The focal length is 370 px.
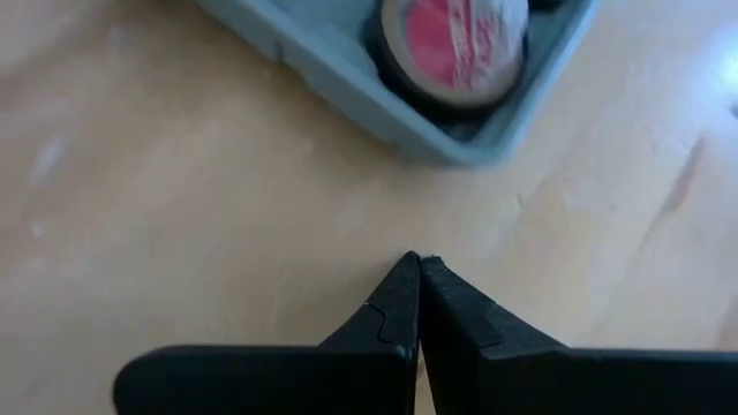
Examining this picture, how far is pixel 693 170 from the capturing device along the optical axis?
14.3cm

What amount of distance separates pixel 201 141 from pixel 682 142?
6.73 inches

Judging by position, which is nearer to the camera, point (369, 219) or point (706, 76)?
point (369, 219)

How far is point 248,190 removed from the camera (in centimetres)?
9.9

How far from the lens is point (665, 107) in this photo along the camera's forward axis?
0.469ft

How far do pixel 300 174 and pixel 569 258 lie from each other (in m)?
0.09

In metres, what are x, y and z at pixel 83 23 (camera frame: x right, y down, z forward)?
(-0.076, -0.049, 0.097)

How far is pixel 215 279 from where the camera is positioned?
0.09 m

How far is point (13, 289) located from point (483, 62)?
0.13 meters

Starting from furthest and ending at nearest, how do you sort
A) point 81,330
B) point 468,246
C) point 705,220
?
point 705,220
point 468,246
point 81,330

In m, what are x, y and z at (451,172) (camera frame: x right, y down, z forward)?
(0.024, -0.012, 0.115)

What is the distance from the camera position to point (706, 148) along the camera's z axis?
146 mm

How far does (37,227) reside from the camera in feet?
0.29

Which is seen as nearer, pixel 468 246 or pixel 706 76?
pixel 468 246

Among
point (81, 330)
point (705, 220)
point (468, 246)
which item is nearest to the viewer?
point (81, 330)

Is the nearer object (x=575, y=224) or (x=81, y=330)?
(x=81, y=330)

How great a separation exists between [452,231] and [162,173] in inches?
3.21

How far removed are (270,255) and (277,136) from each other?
0.107ft

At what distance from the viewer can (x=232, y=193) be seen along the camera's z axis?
9.8 cm

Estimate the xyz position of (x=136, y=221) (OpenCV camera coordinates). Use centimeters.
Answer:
(-5.9, 0.3, 9.3)

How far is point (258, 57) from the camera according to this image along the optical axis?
10.5 centimetres

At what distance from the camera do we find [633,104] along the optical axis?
13.9 cm

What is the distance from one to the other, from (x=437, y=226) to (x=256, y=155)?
55mm
